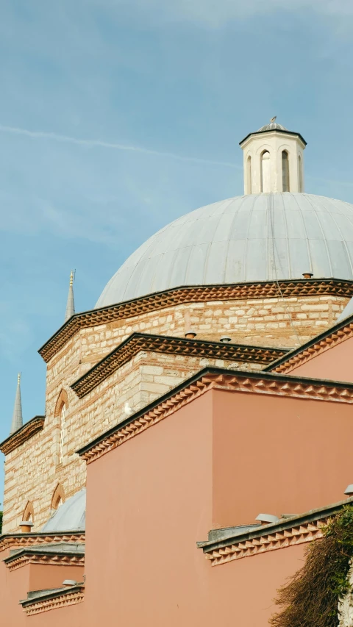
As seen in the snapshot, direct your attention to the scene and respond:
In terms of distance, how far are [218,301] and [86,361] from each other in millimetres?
2806

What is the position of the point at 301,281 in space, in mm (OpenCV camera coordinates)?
(1961, -506, 27573)

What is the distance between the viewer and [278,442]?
15.0 m

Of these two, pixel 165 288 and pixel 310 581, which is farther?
pixel 165 288

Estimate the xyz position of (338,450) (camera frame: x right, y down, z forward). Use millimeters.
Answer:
(1432, 1208, 15569)

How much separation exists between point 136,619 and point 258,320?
12.1 metres

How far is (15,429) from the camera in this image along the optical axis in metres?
39.8

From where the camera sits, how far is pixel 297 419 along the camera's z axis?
15366mm

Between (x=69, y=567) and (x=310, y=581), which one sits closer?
(x=310, y=581)

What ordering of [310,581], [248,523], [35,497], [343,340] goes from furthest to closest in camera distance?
[35,497]
[343,340]
[248,523]
[310,581]

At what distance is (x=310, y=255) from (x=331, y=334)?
1036 centimetres

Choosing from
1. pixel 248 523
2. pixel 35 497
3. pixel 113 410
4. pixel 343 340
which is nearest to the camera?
pixel 248 523

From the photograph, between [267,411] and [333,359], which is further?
[333,359]

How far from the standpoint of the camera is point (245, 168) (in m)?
35.4

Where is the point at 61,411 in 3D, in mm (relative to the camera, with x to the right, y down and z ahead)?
(-2057, 1748, 31516)

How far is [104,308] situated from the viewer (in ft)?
96.1

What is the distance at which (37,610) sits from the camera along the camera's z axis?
67.3 feet

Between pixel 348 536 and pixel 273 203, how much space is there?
2051 cm

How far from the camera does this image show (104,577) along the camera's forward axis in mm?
17628

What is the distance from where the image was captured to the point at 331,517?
1193 centimetres

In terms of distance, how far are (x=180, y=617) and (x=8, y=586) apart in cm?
896

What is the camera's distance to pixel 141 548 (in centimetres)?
1627

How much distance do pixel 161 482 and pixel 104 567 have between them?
2046 millimetres
